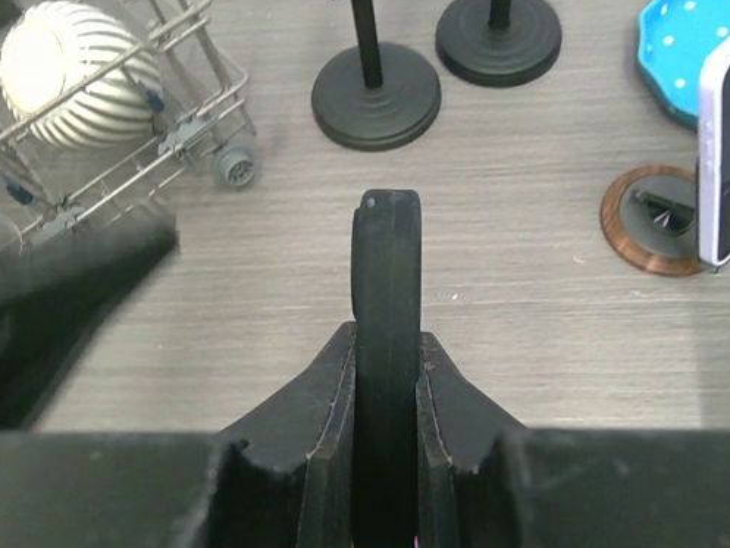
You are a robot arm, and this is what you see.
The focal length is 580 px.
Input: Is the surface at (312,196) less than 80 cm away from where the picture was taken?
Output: Yes
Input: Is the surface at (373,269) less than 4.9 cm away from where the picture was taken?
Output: No
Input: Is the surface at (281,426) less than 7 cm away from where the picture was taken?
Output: No
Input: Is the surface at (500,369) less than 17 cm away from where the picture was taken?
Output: No
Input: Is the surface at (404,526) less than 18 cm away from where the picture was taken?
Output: Yes
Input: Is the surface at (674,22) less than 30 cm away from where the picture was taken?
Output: No
